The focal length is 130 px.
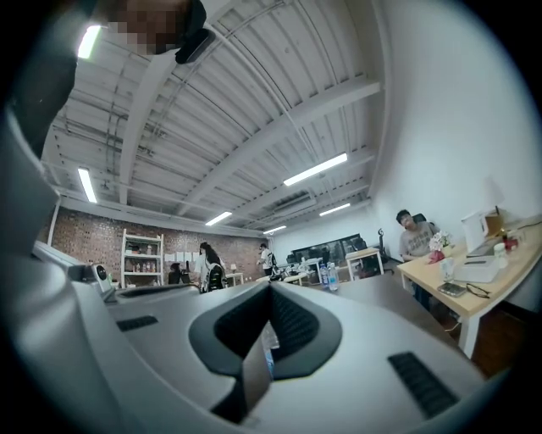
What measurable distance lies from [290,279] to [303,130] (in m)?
2.482

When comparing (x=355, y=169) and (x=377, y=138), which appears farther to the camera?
(x=355, y=169)

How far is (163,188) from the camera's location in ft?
8.517

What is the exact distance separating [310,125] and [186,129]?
199.6 cm

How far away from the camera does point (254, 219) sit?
4.830 meters

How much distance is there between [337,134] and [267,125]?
4.636 ft

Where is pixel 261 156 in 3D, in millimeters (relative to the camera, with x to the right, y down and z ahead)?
(-212, -1165, 2403)

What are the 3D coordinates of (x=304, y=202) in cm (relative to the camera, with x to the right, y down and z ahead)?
(105.9, -42.1, 408.3)

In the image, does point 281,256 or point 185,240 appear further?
point 281,256

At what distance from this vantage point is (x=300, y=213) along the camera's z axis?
4.811m

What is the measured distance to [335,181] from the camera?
380.7cm

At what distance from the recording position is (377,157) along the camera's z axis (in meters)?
2.295

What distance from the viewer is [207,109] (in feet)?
4.409

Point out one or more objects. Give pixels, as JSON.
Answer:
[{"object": "bottle", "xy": [266, 349]}]

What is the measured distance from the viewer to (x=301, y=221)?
4.974 metres

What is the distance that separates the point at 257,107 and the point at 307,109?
692 mm

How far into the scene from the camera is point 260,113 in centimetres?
157.9

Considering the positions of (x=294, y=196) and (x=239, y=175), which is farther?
(x=294, y=196)
